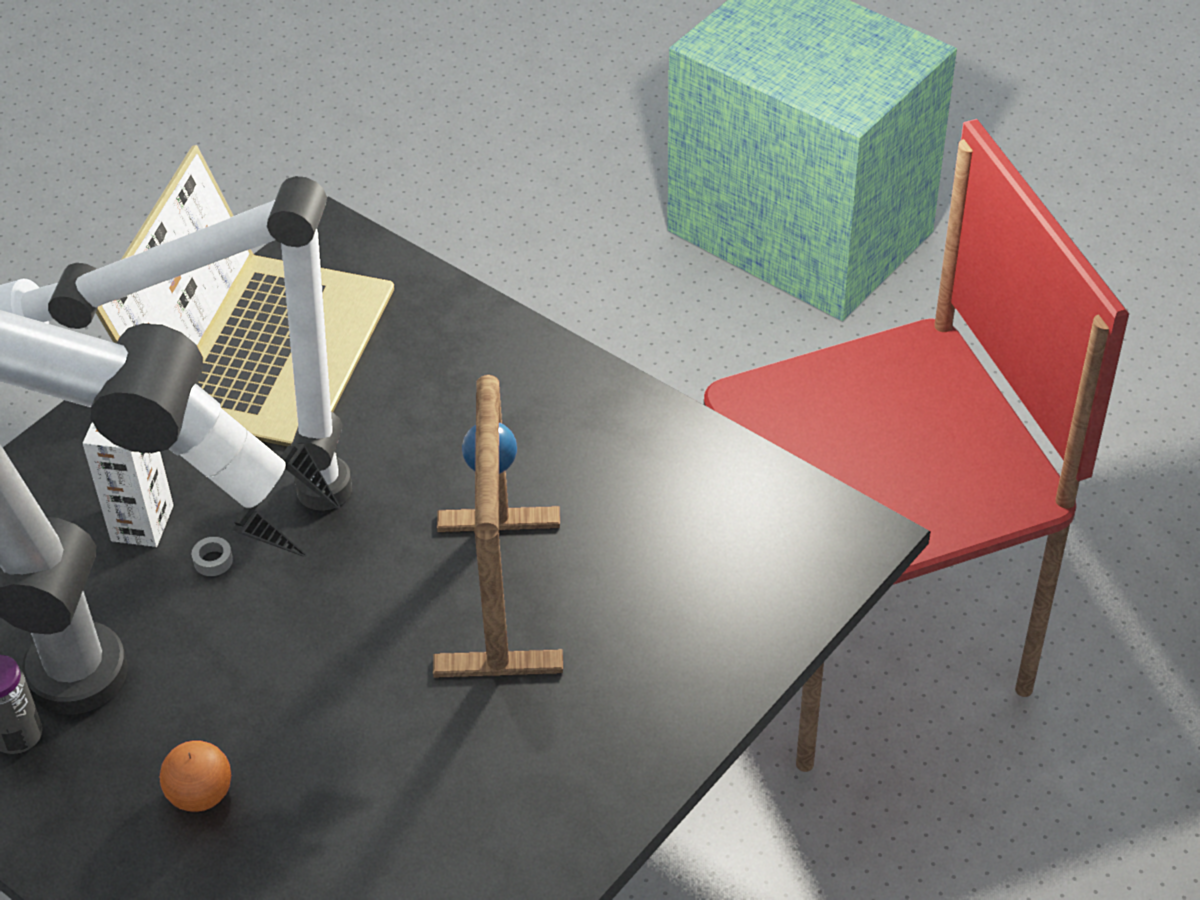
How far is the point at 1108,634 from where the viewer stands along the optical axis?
3.509 m

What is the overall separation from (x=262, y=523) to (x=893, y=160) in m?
1.798

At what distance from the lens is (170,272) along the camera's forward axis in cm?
260.5

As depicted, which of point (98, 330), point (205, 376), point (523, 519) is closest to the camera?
point (523, 519)

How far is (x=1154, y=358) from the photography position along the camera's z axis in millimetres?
3920

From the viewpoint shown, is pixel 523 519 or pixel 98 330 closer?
pixel 523 519

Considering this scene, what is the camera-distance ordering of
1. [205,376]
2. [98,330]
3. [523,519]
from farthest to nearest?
1. [98,330]
2. [205,376]
3. [523,519]

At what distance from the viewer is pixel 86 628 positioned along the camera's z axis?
2.610 m

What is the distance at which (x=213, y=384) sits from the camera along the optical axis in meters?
3.012

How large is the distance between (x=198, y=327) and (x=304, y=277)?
1.748 ft

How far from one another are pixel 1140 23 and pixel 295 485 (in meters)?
2.481

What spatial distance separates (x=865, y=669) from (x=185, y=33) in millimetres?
2122

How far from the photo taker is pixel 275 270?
316.4 centimetres

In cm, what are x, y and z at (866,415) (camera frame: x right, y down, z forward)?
(39.4, -5.1, 321.4)

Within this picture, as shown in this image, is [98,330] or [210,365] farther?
[98,330]

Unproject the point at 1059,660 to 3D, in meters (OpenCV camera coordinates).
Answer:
(0.735, 0.337, 3.477)

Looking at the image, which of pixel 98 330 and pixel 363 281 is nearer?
pixel 363 281

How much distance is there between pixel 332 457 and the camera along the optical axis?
9.194ft

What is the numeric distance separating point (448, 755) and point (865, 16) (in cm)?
183.1

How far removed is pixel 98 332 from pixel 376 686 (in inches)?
61.66

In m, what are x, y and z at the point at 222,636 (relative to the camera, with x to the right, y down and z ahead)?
(-0.475, 0.235, 2.736)

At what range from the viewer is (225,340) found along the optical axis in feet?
10.066

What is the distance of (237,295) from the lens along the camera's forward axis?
3130mm
